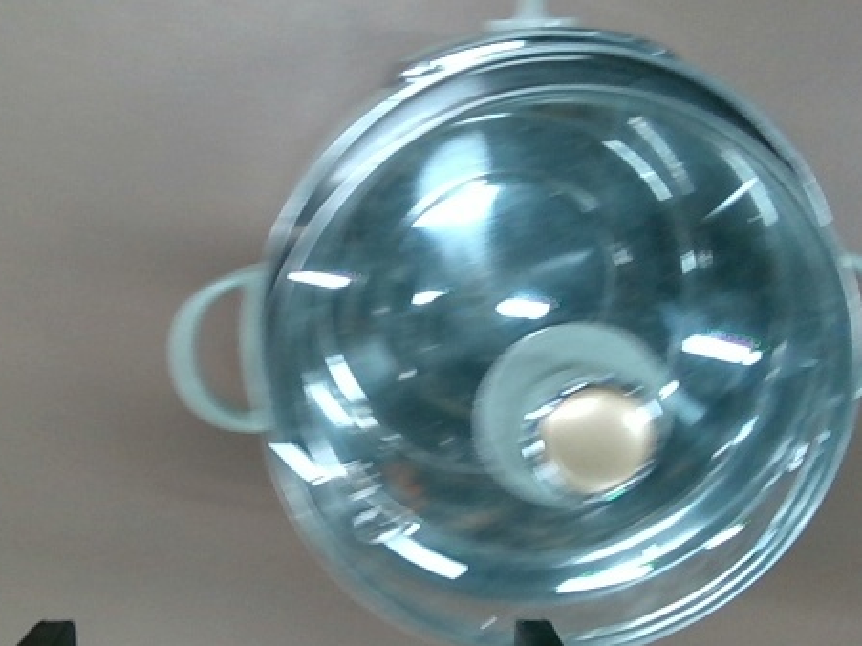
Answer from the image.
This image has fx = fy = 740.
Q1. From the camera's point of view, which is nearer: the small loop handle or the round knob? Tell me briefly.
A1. the round knob

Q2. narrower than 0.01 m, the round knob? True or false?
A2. false

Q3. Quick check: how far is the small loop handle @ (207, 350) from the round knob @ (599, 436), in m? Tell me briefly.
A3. ~0.26 m

